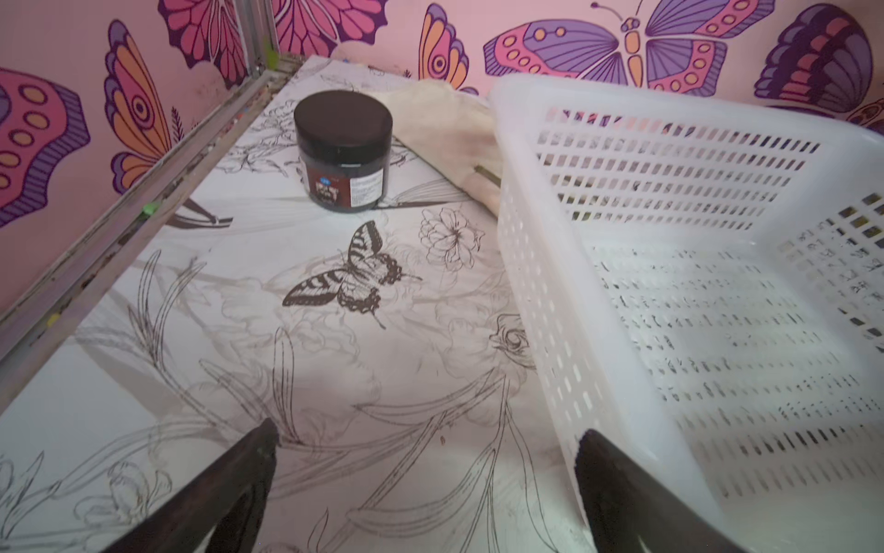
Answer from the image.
With respect to the fingers, the white basket at (692, 217) is located on the right.
The white basket at (692, 217) has a depth from the camera of 27 centimetres.
